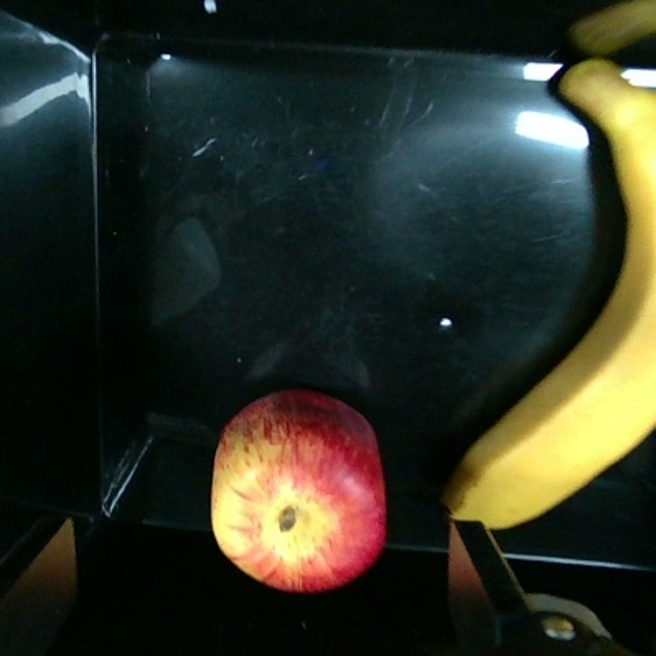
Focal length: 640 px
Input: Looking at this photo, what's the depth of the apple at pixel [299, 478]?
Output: About 0.22 metres.
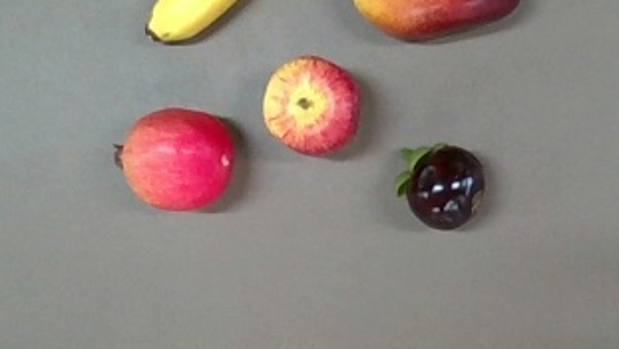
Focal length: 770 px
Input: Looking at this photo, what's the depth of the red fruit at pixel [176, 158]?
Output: About 0.54 metres.
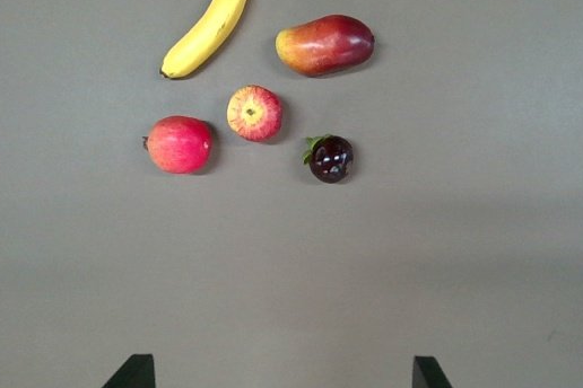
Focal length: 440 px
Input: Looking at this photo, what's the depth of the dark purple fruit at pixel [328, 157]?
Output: About 0.55 metres.
